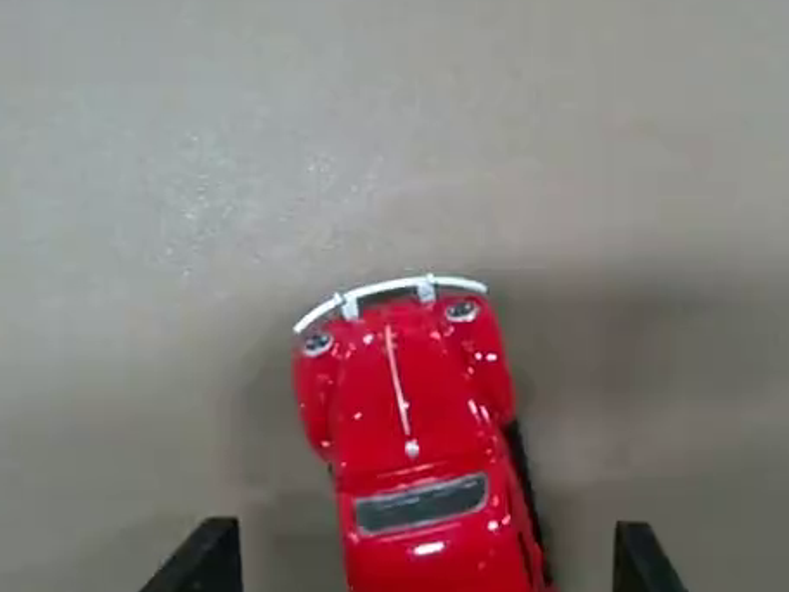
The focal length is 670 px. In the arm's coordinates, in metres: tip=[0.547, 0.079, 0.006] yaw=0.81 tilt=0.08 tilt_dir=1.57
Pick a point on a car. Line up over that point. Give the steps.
Car: pixel (424, 518)
Where the gripper would land: (431, 533)
Offset right in the image ≈ -0.001 m
Offset up in the image ≈ 0.014 m
Image right, in the arm's axes = (cos(yaw), sin(yaw)) = (cos(0.81), sin(0.81)) = (0.689, 0.724)
Image up, in the arm's axes = (-sin(yaw), cos(yaw)) = (-0.724, 0.689)
Move = offset right × image right + offset up × image up = -0.001 × (0.689, 0.724) + 0.014 × (-0.724, 0.689) = (-0.011, 0.009) m
Goal = tip + move = (0.547, 0.079) + (-0.011, 0.009) = (0.536, 0.088) m
Length of the move = √((-0.011)² + 0.009²) = 0.014 m
Lined up before the move (within 0.02 m)? 0.014 < 0.02, so yes
